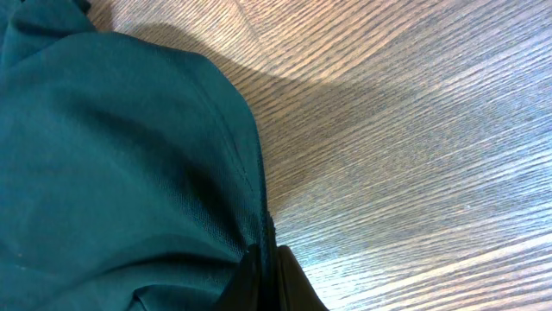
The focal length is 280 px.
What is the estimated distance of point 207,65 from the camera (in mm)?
180

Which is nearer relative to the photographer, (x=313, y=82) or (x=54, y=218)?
(x=313, y=82)

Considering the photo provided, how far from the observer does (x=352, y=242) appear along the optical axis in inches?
6.58

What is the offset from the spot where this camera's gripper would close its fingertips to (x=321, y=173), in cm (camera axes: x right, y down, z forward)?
(2.9, -2.4, 7.2)

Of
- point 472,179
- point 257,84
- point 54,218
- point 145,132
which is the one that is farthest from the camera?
point 54,218

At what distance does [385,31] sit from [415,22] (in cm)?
1.4

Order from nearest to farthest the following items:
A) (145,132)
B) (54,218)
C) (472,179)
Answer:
(472,179)
(145,132)
(54,218)

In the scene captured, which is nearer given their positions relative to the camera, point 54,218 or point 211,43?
point 211,43

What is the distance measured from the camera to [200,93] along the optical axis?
0.196m

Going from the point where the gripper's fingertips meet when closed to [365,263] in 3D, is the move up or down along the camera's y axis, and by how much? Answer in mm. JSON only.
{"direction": "down", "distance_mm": 30}

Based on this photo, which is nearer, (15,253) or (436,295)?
(436,295)

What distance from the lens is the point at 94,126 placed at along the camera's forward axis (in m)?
0.223

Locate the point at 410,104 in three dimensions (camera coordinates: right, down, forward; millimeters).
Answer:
(71, -26, 146)

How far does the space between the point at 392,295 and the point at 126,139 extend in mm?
215

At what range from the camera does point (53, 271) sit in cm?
27.2

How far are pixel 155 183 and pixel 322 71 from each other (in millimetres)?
146

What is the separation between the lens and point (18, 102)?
23.4cm

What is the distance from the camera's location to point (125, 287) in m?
0.244

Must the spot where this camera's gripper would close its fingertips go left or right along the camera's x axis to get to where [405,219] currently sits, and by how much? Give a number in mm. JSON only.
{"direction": "right", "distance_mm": 74}

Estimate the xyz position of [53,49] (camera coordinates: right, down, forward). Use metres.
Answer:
(-0.173, -0.082, 0.218)

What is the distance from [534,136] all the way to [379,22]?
0.092m

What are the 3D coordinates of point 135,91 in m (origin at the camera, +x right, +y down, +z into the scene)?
(-0.105, -0.048, 0.212)

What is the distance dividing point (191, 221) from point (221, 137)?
0.219ft

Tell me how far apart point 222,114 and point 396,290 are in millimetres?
155

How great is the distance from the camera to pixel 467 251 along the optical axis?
0.484 ft

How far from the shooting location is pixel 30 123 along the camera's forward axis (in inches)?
9.32

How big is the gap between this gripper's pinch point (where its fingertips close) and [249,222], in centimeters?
9.9
